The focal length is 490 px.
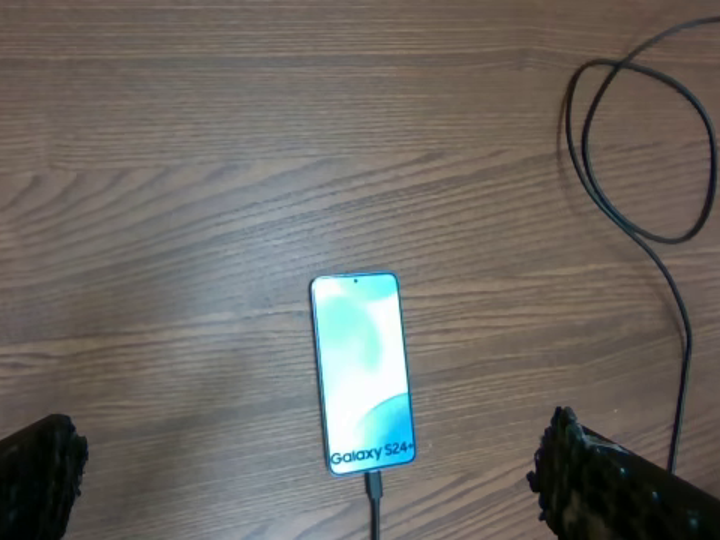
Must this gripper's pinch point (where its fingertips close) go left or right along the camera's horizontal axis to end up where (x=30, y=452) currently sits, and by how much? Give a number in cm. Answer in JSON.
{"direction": "left", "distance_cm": 4.5}

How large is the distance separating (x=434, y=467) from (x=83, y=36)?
1.473 ft

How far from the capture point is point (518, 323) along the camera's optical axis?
1.509 ft

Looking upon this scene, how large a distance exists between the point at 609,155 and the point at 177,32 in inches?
16.95

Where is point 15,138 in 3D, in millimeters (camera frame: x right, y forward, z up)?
(-253, 336, 97)

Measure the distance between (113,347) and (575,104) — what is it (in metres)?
0.487

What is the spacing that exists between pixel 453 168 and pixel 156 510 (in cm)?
37.3

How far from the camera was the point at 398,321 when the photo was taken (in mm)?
411

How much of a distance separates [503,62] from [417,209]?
0.180 m

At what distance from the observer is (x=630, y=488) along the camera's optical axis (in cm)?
7.6

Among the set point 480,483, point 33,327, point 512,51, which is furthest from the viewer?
point 512,51

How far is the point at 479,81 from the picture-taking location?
0.476 m

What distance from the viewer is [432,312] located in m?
0.432

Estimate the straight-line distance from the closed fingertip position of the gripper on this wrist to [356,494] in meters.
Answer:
0.332

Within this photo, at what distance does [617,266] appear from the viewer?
1.657 ft

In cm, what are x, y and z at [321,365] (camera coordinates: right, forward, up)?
(-3.1, 38.8, -7.6)

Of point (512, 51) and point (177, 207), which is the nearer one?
point (177, 207)

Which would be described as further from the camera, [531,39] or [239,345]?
[531,39]

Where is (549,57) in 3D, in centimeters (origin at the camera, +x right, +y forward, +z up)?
(19.0, 50.8, 21.4)

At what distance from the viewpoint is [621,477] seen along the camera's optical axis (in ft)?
0.256

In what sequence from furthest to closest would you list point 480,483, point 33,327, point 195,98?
point 480,483
point 195,98
point 33,327

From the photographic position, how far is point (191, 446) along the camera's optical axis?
355mm

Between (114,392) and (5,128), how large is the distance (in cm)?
21.0

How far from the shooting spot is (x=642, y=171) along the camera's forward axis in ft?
1.741

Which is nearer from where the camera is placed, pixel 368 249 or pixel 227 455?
pixel 227 455

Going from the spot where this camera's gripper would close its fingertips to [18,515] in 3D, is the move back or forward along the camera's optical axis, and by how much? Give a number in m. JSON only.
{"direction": "back", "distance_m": 0.020}

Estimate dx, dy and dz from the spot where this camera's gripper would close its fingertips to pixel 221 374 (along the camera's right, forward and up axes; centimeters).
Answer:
(-9.8, 27.3, -4.6)
